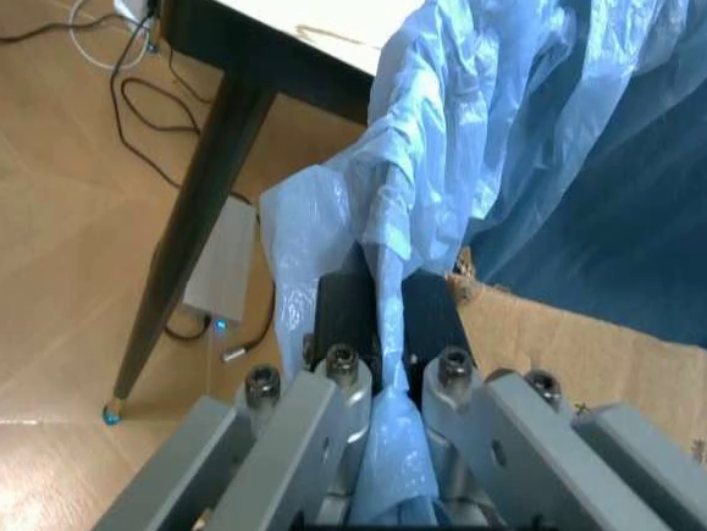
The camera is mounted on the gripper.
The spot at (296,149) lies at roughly 1247 mm from the camera.
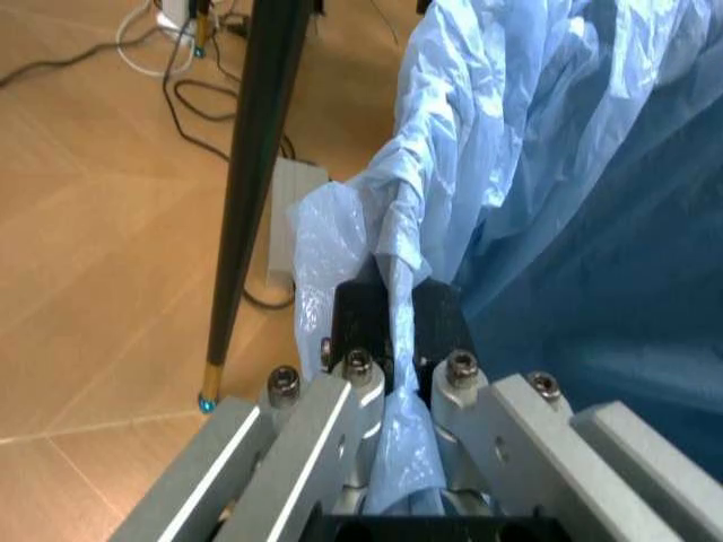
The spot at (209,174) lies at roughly 811 mm from the camera.
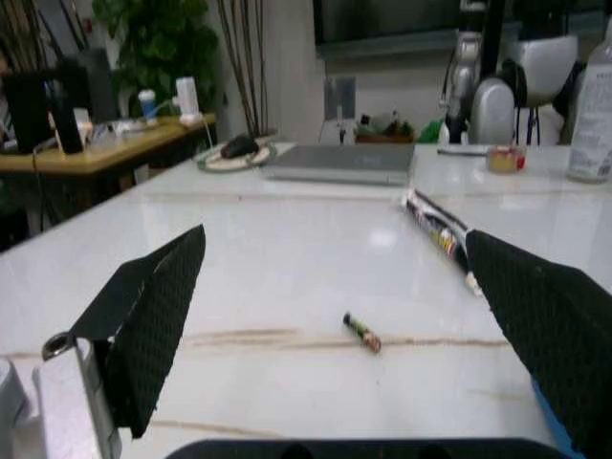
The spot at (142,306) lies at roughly 79 mm from the camera.
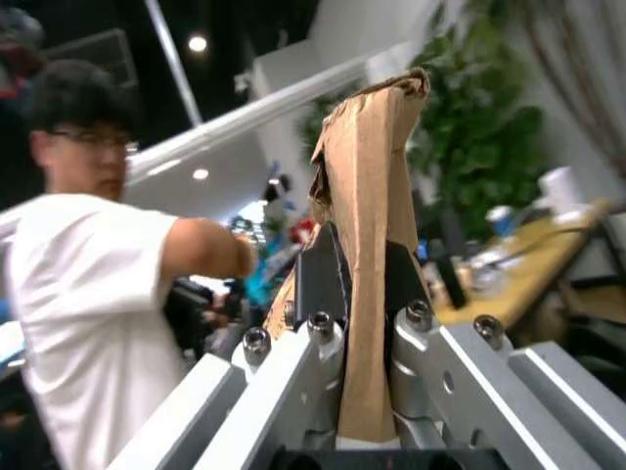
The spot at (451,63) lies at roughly 2390 mm from the camera.
